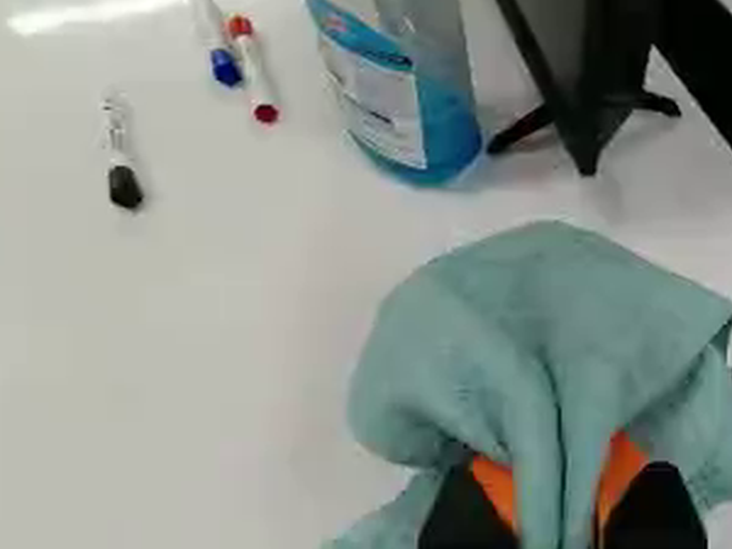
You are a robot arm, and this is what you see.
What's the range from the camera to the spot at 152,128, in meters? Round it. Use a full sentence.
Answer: Along the camera's viewing axis, the spot at 152,128 is 0.53 m out.
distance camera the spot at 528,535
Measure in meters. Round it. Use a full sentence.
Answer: The range from the camera to the spot at 528,535 is 0.12 m.
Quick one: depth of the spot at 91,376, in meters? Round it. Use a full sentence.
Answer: The camera sees the spot at 91,376 at a depth of 0.40 m.
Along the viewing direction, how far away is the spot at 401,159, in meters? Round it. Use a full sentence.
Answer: The estimated depth of the spot at 401,159 from the camera is 0.42 m.
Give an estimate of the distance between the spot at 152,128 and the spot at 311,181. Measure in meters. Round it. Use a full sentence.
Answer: The distance from the spot at 152,128 to the spot at 311,181 is 0.14 m.
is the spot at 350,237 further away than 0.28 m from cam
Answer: yes
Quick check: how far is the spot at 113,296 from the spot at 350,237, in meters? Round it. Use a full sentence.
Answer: Measured in 3D, the distance from the spot at 113,296 to the spot at 350,237 is 0.15 m.
